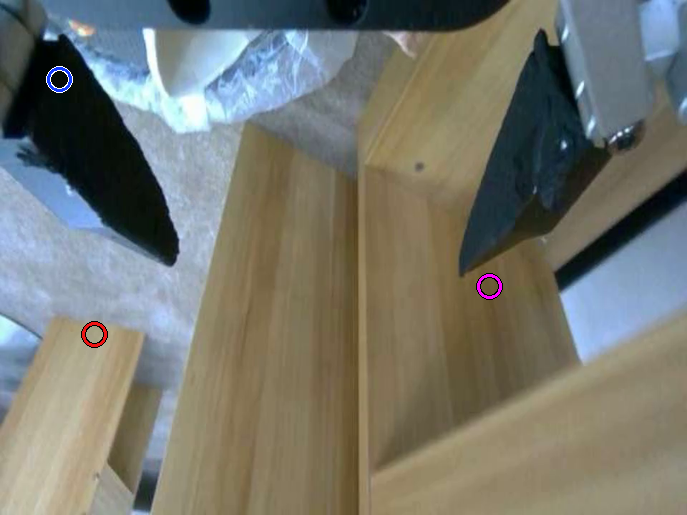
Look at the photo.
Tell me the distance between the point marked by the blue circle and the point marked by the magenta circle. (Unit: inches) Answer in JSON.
{"answer_in": 19}
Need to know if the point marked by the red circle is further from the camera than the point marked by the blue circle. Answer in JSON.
{"answer": true}
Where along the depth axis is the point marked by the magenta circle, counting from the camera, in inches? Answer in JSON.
{"answer_in": 19}
